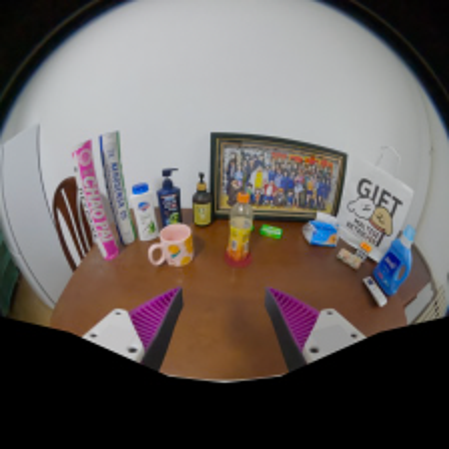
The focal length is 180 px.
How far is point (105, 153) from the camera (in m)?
0.383
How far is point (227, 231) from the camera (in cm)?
67.7
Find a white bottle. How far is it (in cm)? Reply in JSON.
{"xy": [143, 201], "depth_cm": 52.0}
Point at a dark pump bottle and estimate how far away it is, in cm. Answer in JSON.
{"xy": [201, 199], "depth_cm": 62.6}
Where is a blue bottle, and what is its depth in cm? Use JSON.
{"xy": [169, 197], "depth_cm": 55.3}
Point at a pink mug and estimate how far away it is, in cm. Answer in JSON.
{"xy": [179, 253], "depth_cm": 47.9}
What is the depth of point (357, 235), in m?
0.574
